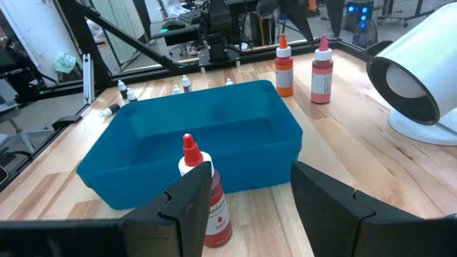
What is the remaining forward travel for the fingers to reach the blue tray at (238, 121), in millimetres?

It's 307 mm.

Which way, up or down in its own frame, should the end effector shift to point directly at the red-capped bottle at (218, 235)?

It's down in the gripper's frame.

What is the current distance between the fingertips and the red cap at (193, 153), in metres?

Approximately 0.063 m.

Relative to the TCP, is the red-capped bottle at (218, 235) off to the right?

No

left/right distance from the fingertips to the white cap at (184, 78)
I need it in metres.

Probably 0.106 m left.

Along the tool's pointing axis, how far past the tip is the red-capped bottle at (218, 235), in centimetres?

Approx. 7.2 cm.

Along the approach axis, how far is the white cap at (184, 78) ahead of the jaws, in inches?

Estimated 16.6 in.

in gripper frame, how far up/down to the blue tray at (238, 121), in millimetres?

It's 79 mm down in the gripper's frame.

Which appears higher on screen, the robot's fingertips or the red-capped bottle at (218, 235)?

The robot's fingertips are higher in the camera image.

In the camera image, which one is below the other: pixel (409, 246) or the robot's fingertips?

In the camera image, pixel (409, 246) is below the robot's fingertips.

